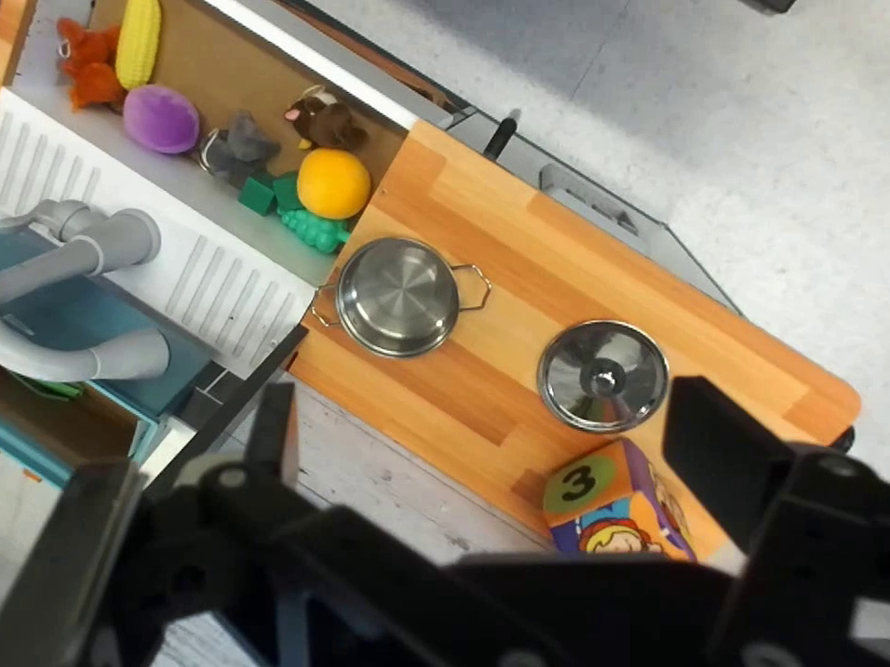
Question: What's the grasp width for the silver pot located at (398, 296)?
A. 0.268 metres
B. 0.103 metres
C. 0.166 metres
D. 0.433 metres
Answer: B.

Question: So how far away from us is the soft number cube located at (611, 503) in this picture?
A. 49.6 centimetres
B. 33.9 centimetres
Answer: A.

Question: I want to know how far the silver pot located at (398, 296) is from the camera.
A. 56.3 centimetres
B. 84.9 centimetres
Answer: A.

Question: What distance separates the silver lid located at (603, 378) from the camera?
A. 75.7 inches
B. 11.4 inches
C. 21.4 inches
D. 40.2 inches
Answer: C.

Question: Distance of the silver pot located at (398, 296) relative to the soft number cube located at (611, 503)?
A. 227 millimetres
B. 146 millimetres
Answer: A.

